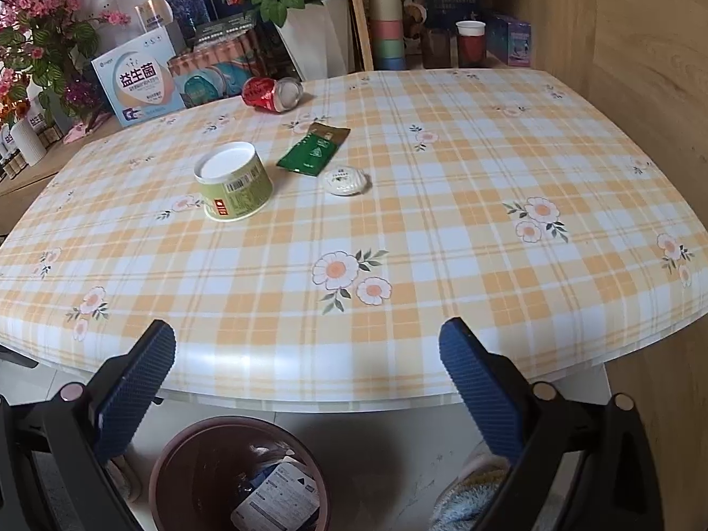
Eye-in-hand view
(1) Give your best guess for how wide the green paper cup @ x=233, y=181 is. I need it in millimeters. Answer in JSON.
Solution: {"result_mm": 75}
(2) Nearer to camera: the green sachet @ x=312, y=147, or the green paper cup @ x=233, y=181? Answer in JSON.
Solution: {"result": "green paper cup"}
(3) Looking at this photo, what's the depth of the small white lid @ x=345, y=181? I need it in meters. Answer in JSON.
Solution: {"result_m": 0.334}
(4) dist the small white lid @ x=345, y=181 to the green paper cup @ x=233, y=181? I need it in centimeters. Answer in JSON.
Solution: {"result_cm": 11.3}
